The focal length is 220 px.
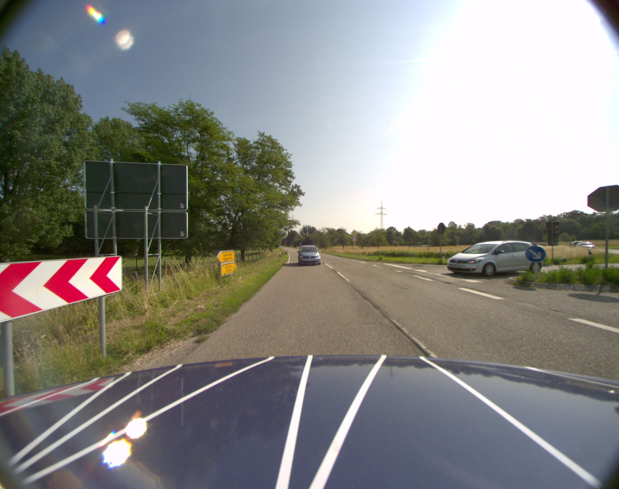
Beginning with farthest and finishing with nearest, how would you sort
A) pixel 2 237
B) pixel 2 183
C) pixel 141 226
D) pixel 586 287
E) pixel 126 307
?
pixel 2 183
pixel 2 237
pixel 586 287
pixel 141 226
pixel 126 307

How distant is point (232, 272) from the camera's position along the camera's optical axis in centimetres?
1043

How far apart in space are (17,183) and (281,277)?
183 feet

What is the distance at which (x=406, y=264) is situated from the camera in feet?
56.4

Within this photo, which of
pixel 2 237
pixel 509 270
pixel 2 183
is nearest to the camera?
pixel 509 270

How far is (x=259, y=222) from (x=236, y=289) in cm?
1536

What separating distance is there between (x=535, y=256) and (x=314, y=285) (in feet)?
25.9

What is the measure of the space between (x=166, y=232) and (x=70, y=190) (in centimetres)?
5004

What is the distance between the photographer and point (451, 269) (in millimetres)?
10158

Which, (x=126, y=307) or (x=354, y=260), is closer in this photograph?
(x=126, y=307)

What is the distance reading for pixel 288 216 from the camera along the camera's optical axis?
26.4 m

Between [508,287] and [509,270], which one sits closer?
[508,287]

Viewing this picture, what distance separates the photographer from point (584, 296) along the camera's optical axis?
641 centimetres

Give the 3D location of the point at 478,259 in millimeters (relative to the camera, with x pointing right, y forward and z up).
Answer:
(7438, 9622, -556)

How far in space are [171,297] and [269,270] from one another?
7.95 metres

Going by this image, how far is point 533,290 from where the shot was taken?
23.7 feet

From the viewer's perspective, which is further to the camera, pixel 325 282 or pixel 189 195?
pixel 189 195

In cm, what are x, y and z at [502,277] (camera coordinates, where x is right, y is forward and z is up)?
(890, 1008, -140)

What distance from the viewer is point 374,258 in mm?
20928

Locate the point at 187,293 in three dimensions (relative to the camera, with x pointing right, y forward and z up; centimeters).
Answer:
(-376, 663, -141)

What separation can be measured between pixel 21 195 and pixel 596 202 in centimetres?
6379

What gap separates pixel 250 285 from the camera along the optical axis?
9.22 metres

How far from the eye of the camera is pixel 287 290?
26.7ft
